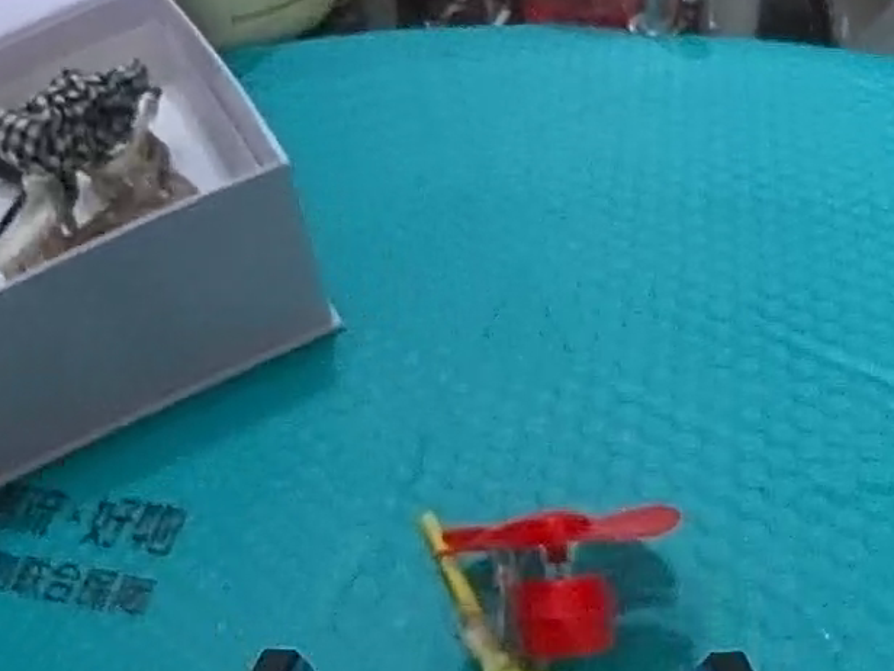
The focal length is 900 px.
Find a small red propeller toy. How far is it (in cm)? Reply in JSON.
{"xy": [559, 613], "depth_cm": 17.0}
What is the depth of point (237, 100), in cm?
25.8
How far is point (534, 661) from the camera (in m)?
0.174
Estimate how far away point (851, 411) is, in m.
0.209
